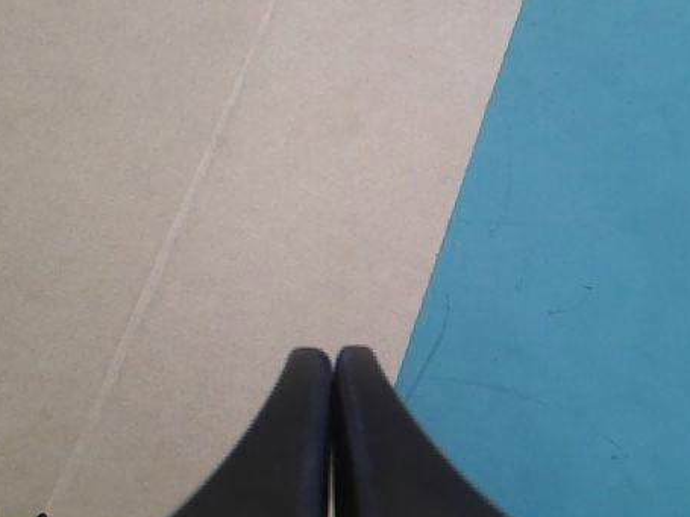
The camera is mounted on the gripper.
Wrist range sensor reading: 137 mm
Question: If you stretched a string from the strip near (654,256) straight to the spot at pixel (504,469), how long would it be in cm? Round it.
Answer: approx. 11 centimeters

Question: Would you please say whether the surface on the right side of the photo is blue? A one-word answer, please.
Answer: Yes

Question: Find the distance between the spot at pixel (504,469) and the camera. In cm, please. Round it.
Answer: approx. 29 centimeters

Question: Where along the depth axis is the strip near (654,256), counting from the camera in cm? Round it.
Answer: approx. 31 centimeters

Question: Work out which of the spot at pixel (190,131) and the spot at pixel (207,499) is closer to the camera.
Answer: the spot at pixel (207,499)

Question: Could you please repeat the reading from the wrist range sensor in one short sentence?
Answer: The wrist range sensor reads 137 mm.

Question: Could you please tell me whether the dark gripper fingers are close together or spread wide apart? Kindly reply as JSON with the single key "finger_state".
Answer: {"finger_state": "close together"}

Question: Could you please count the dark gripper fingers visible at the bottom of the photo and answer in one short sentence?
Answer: There are two dark gripper fingers.

